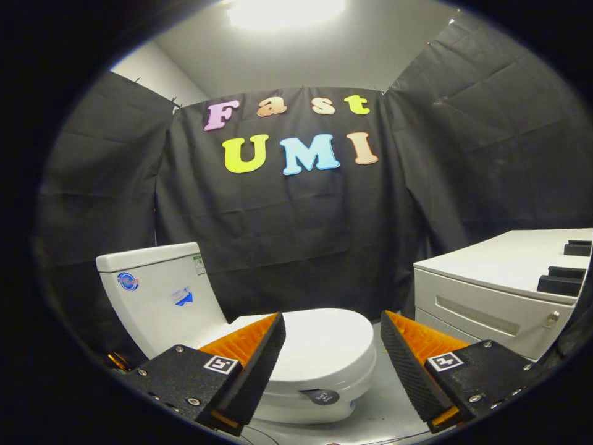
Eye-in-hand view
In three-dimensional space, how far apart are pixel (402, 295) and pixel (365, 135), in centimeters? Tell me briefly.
The distance separating pixel (402, 295) and pixel (365, 135) is roughly 138 centimeters.
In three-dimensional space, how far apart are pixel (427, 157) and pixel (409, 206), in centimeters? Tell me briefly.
The distance separating pixel (427, 157) and pixel (409, 206) is roughly 40 centimeters.
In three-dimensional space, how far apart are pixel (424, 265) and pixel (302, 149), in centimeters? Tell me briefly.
The distance separating pixel (424, 265) and pixel (302, 149) is roughly 119 centimeters.
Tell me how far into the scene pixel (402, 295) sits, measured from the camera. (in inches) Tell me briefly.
From where the picture was taken, pixel (402, 295) is about 46 inches away.
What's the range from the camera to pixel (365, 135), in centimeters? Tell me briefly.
The range from the camera to pixel (365, 135) is 133 centimeters.
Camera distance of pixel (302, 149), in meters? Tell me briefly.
Pixel (302, 149) sits 1.31 meters from the camera.
